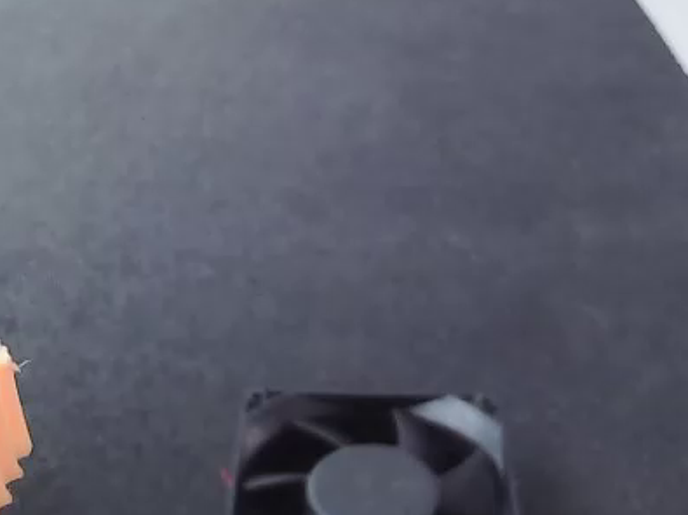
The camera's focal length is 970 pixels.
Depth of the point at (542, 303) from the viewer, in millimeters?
452 mm.
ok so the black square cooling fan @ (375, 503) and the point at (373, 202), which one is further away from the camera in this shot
The point at (373, 202) is the farther one.
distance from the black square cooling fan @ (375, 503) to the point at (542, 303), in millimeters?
Best guess: 181 mm.
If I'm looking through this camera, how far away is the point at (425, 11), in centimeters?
It's 81.3 cm away.
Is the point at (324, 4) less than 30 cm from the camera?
no
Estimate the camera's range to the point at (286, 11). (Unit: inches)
Around 31.6 in.
